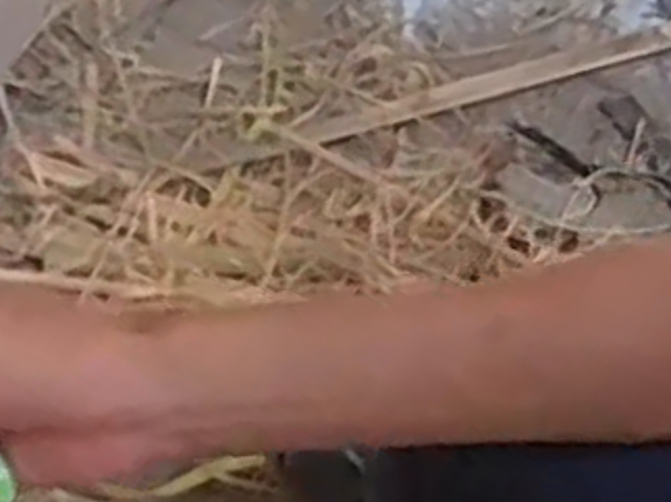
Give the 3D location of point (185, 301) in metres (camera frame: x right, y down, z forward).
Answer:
(-0.134, 0.046, 1.203)

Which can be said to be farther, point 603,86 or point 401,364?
point 603,86

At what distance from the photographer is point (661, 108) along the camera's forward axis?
1.298m

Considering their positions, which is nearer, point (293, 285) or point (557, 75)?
point (293, 285)

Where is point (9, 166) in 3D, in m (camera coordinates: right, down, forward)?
(-0.333, -0.089, 1.388)

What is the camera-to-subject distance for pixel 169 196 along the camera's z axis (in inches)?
51.31

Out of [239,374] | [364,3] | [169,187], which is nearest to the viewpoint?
[239,374]

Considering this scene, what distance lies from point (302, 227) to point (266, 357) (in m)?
0.771

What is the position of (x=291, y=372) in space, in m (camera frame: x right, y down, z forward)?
(-0.015, 0.043, 0.463)

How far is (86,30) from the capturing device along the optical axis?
145.8cm

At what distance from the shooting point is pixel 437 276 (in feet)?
3.871

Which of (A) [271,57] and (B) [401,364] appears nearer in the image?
(B) [401,364]

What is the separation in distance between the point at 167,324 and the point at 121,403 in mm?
30

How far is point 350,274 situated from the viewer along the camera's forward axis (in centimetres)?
118.9

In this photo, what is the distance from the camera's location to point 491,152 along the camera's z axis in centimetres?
127.3

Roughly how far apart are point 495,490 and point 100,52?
3.232 feet

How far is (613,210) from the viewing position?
3.949 feet

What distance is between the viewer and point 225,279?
3.998 ft

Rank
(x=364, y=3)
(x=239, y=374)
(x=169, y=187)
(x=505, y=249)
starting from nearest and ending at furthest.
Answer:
1. (x=239, y=374)
2. (x=505, y=249)
3. (x=169, y=187)
4. (x=364, y=3)

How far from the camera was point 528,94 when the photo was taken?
133.9 cm

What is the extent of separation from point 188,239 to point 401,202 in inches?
8.43

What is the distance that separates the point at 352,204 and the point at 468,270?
0.491 ft

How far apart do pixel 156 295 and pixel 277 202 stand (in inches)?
6.08
